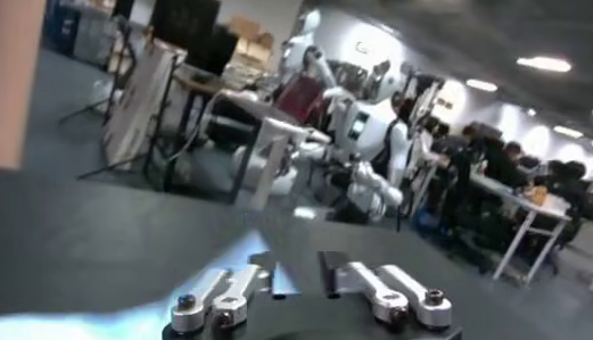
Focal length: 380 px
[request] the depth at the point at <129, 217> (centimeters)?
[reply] ~49.1cm
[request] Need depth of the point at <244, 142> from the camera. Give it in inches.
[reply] ~166.6in
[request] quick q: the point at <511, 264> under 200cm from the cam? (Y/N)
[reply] N
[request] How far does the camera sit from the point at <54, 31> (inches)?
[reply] ~218.0in
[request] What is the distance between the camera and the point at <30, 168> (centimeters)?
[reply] ~215.4cm
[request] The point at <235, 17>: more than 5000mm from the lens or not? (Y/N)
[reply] Y
